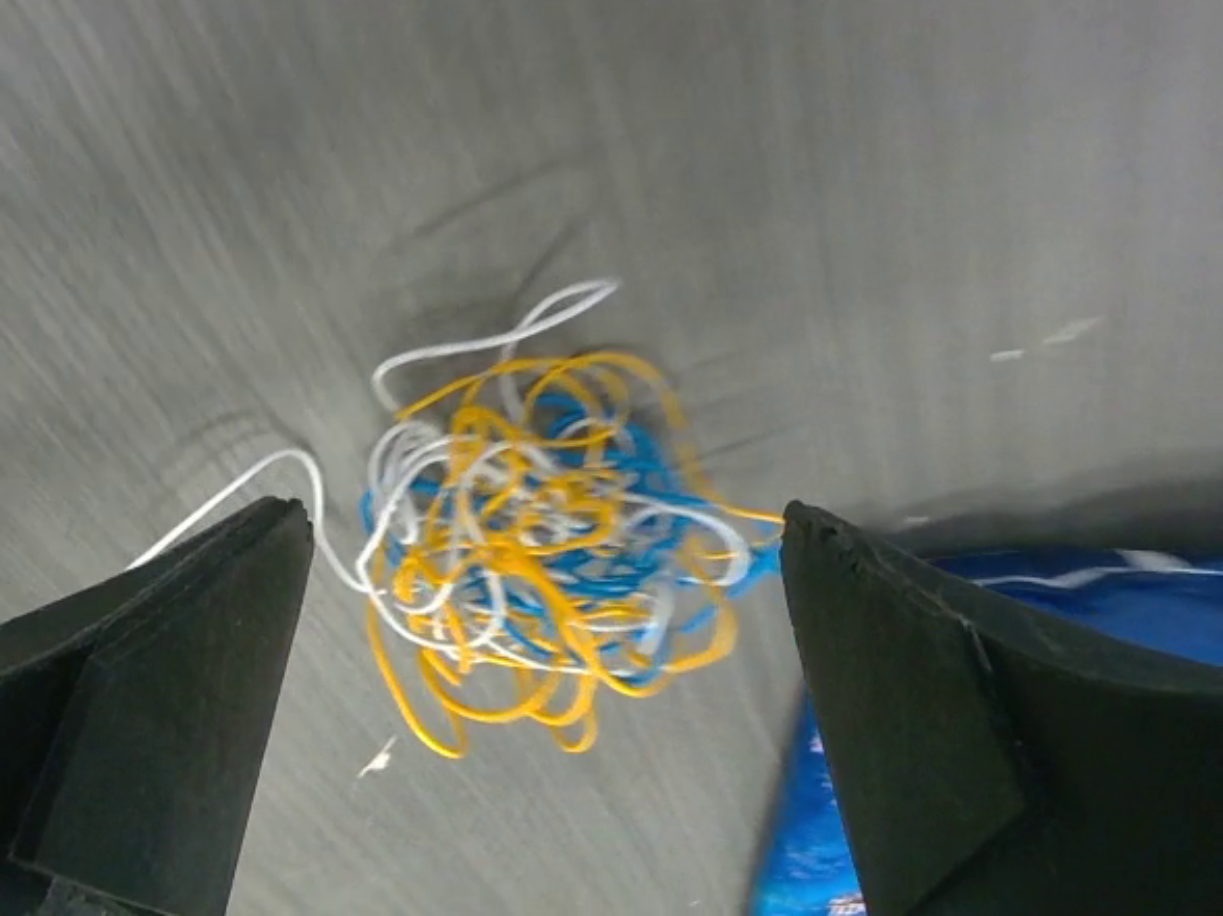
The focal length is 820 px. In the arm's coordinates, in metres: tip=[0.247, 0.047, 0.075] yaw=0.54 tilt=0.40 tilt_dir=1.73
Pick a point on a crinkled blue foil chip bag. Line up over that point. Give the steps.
Crinkled blue foil chip bag: pixel (1147, 599)
Where the gripper would land: (507, 383)
Error right in the image: about 0.175 m
Error up in the image: about -0.064 m
Image right, in the arm's axes = (cos(yaw), sin(yaw)) = (cos(0.54), sin(0.54)) = (0.858, 0.514)
Image up, in the arm's axes = (-sin(yaw), cos(yaw)) = (-0.514, 0.858)
Move = error right * image right + error up * image up = 0.175 * (0.858, 0.514) + (-0.064) * (-0.514, 0.858) = (0.183, 0.035) m
Target = tip + move = (0.247, 0.047) + (0.183, 0.035) = (0.430, 0.082) m
Length of the move = sqrt(0.183^2 + 0.035^2) = 0.186 m
Lined up already (within 0.02 m)? 0.186 >= 0.02, so no
